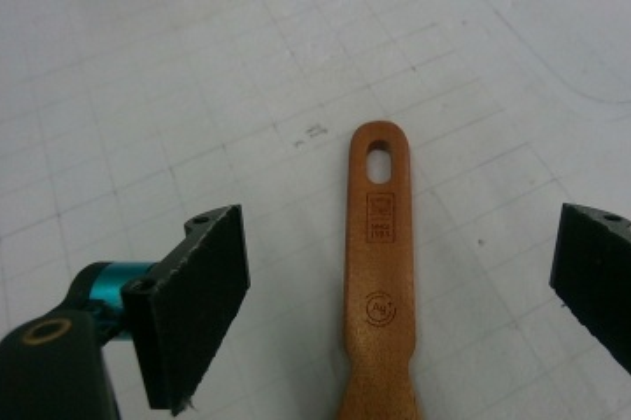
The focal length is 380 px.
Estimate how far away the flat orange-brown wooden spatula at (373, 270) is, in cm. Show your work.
Real span ≈ 2.3 cm
Endpoints: (346, 270), (412, 270)
Span in the image = 412 - 346 = 66 px
Distance from the camera = focal length × real span / span in the image = 380 × 2.3 / 66 = 13.2 cm
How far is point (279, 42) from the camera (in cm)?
18.9
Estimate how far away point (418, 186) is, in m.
0.157
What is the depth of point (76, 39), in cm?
19.4
